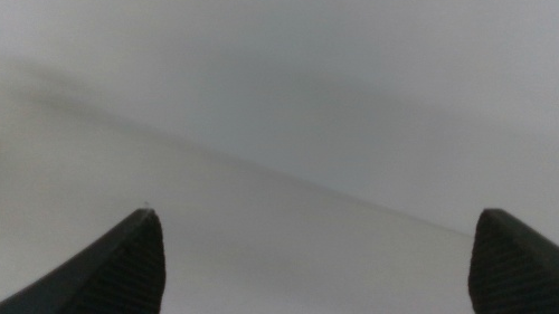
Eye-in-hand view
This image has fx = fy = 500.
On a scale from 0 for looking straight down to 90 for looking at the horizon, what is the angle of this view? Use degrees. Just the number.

52

